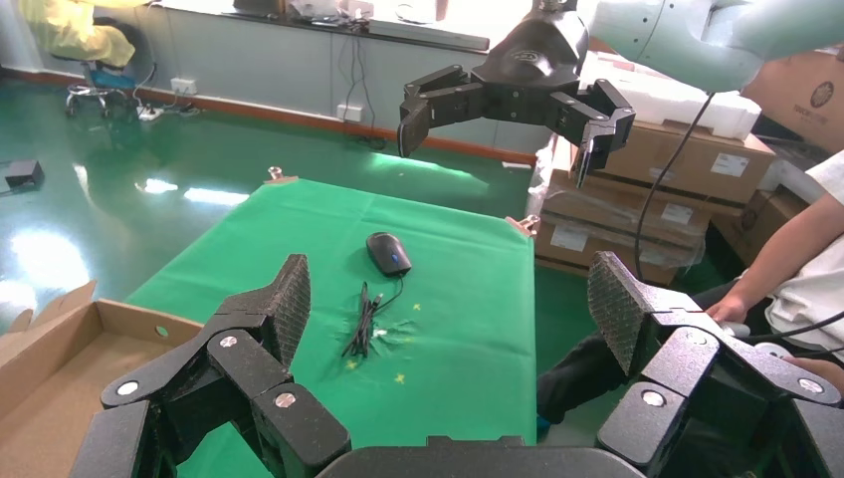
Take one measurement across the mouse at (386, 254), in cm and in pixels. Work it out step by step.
Actual span ≈ 5.8 cm
Endpoints: (374, 262), (402, 246)
Span in pixels = √((402 - 374)² + (262 - 246)²) = 32 px
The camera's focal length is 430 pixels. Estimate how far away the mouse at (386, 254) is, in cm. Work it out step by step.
Depth = focal length · actual span / span in pixels = 430 · 5.8 / 32 = 77.9 cm
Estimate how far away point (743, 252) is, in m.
1.837
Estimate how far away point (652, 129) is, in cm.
149.5
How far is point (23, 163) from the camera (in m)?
2.266
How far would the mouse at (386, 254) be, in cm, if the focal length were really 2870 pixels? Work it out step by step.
Depth = focal length · actual span / span in pixels = 2870 · 5.8 / 32 = 520.2 cm
